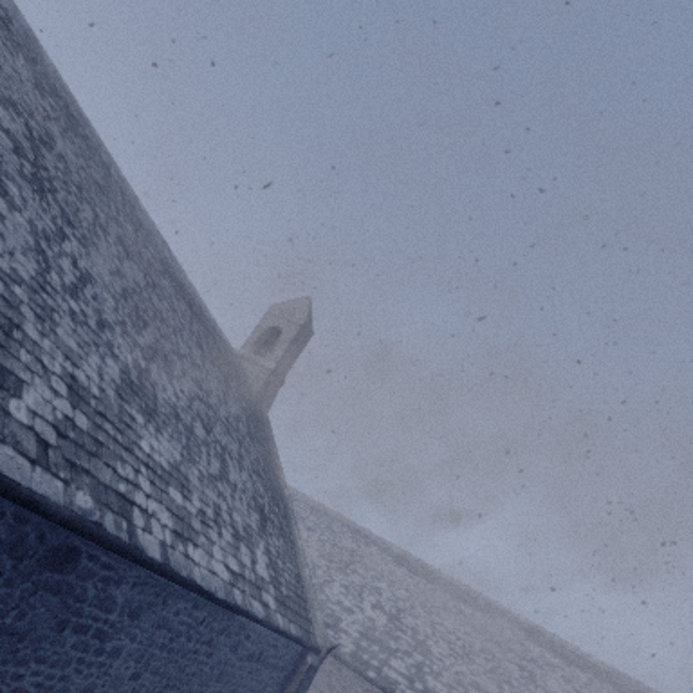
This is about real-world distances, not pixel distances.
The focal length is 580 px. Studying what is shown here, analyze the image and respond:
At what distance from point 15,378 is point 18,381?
66 mm

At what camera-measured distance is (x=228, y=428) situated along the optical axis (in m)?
14.9

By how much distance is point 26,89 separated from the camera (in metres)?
9.36

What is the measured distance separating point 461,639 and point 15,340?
2700 centimetres

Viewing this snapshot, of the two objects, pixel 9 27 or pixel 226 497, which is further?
pixel 226 497

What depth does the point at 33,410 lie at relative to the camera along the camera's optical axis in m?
6.13

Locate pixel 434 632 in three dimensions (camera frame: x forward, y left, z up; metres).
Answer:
(27.63, -3.89, -13.21)

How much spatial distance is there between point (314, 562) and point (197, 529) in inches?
833

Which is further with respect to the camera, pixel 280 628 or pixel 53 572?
pixel 280 628

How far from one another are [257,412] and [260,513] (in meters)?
5.06

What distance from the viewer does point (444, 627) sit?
28.2 metres

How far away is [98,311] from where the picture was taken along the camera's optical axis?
8837 mm

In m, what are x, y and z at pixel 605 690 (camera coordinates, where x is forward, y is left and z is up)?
(27.38, -11.39, -15.31)

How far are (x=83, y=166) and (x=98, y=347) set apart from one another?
4.61 metres

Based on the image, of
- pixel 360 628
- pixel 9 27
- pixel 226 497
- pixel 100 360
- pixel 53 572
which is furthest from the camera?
pixel 360 628

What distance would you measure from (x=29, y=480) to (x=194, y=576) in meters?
4.28

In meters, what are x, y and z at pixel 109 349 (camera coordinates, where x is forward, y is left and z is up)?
(8.78, 3.75, -0.03)

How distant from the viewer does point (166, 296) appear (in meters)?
13.5

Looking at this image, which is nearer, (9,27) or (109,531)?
(109,531)

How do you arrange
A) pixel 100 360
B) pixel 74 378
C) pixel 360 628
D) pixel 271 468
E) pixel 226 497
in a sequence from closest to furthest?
pixel 74 378 → pixel 100 360 → pixel 226 497 → pixel 271 468 → pixel 360 628

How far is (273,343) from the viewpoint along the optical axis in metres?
22.5

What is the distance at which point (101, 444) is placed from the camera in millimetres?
7503

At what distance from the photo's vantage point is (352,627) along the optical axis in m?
26.3
